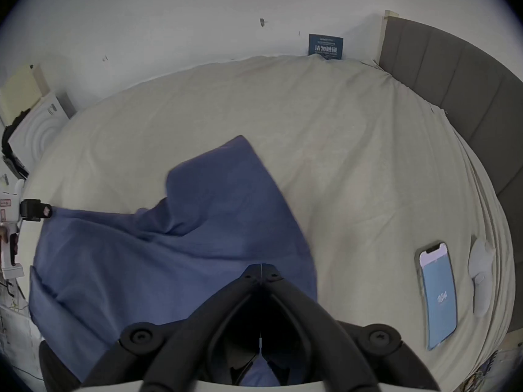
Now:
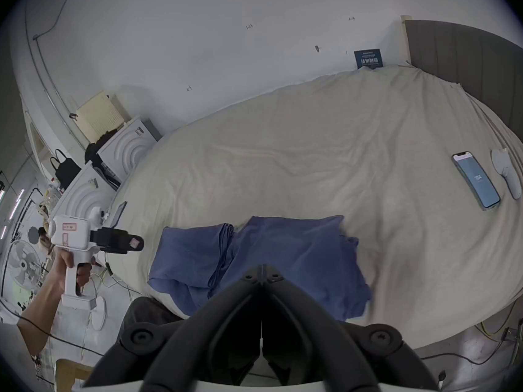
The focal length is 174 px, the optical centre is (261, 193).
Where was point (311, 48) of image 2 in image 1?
[254, 21]
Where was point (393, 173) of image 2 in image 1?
hidden
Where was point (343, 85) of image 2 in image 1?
[276, 73]
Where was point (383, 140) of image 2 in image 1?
[301, 204]
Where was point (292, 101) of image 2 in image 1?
[196, 88]
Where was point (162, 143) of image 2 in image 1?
[67, 127]
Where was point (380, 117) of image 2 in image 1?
[313, 143]
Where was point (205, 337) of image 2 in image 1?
on the gripper
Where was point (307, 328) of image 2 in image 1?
on the gripper
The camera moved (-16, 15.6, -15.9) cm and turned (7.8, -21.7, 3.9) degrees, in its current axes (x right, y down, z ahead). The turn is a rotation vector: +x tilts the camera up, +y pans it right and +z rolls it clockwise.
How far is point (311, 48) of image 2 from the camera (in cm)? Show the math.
Same point in image 1: (254, 21)
Lens distortion: too large to triangulate
Depth: about 79.0 cm
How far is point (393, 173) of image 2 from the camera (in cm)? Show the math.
Same point in image 1: hidden, so can't triangulate
Depth: about 27.2 cm
